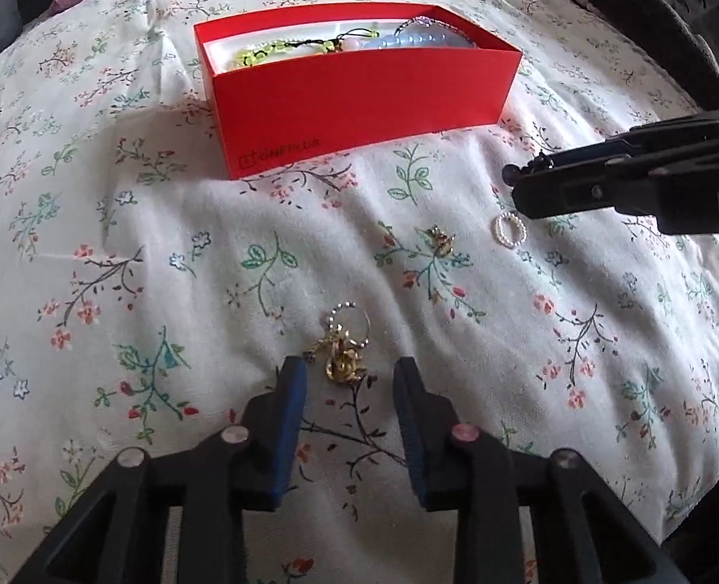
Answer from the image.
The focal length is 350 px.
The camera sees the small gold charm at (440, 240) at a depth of 15 cm.
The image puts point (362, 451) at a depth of 11 cm.
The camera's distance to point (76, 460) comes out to 8 cm.
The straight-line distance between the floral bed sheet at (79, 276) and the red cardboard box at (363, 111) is 15 cm.
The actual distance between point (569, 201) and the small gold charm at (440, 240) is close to 6 cm.
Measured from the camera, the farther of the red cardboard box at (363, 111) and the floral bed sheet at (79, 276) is the red cardboard box.
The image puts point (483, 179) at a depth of 17 cm.
